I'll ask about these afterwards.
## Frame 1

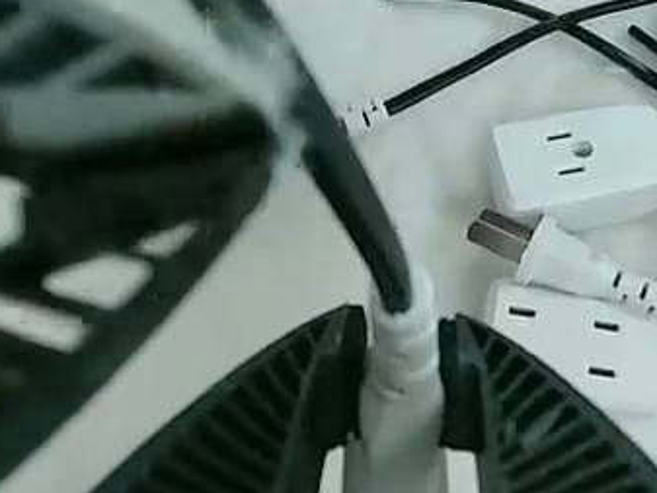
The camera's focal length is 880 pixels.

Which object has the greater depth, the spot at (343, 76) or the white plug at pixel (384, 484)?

the spot at (343, 76)

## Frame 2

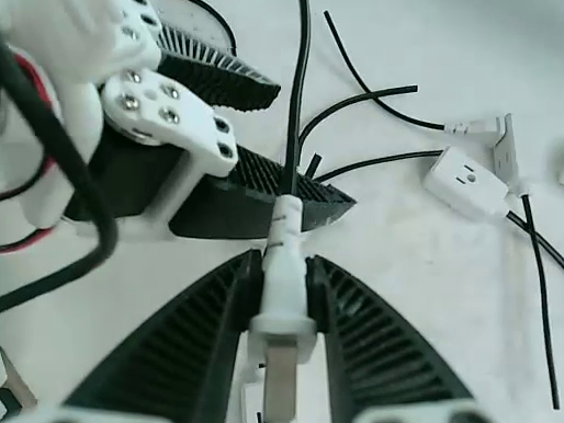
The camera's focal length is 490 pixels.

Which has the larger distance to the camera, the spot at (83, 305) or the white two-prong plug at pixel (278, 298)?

the spot at (83, 305)

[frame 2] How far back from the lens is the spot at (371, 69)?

14.9 inches

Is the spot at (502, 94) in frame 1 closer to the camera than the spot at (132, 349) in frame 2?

no

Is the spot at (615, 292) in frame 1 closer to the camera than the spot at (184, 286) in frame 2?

yes

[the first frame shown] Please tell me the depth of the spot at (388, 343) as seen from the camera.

4.5 inches

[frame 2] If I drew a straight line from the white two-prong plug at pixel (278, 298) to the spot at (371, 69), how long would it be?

11.6 inches

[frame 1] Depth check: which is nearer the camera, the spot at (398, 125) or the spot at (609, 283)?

the spot at (609, 283)

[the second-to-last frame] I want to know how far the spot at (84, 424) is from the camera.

9.8 inches

